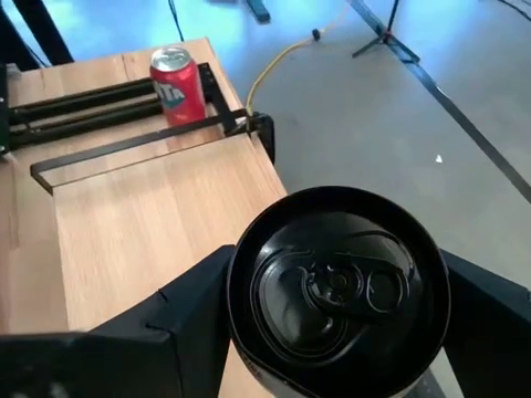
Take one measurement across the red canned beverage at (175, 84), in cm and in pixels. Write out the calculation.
True size ≈ 6.3 cm
Edge pixels: (155, 90), (199, 79)
Size in the image = √((199 − 155)² + (90 − 79)²) = 45 px
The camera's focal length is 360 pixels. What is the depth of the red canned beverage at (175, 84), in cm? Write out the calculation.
Depth = focal length × true size ÷ size in the image = 360 × 6.3 ÷ 45 = 50.4 cm
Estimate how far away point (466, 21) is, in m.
2.459
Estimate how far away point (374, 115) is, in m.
1.884
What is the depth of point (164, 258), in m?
0.308
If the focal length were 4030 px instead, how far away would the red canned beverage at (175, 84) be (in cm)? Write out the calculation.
Depth = focal length × true size ÷ size in the image = 4030 × 6.3 ÷ 45 = 564.2 cm
